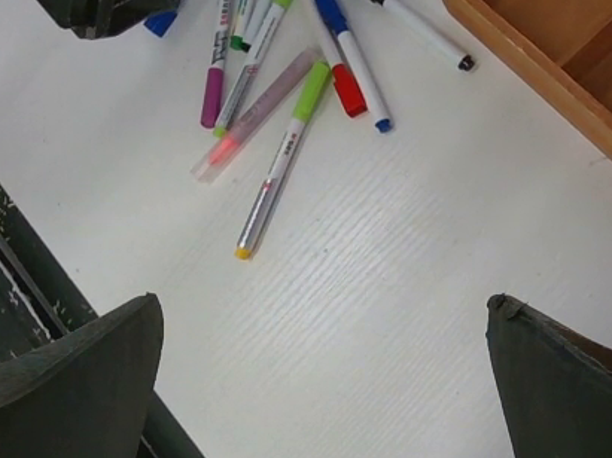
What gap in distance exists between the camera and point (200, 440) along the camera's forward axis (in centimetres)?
39.3

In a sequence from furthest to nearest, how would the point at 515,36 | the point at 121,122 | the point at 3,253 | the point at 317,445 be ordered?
the point at 3,253 > the point at 121,122 > the point at 317,445 > the point at 515,36

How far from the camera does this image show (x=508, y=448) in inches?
12.18

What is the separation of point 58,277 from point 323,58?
0.28 metres

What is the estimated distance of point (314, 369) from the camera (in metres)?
0.36

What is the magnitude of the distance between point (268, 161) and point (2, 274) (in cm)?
26.2

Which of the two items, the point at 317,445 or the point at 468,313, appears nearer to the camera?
the point at 468,313

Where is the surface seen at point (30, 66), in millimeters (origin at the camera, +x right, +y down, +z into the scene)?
(-237, -140, 509)

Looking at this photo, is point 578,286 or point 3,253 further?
point 3,253

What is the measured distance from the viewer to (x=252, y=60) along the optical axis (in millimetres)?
400

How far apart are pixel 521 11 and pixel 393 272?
0.555ft

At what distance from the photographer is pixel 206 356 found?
0.40 m

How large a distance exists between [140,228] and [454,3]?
0.873ft

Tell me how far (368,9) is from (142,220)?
0.720ft

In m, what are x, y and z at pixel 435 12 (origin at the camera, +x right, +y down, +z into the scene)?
(0.080, -0.134, 0.357)

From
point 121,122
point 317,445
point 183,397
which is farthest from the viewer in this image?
point 121,122

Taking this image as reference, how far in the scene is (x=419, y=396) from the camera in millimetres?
333

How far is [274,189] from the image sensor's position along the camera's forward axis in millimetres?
385

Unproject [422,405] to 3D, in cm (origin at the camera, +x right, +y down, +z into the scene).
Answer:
(6.7, 10.2, 33.2)

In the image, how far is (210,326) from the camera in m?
0.40

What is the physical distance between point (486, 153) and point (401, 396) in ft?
0.49

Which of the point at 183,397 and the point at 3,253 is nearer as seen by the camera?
the point at 183,397

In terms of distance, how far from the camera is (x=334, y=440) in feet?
1.16
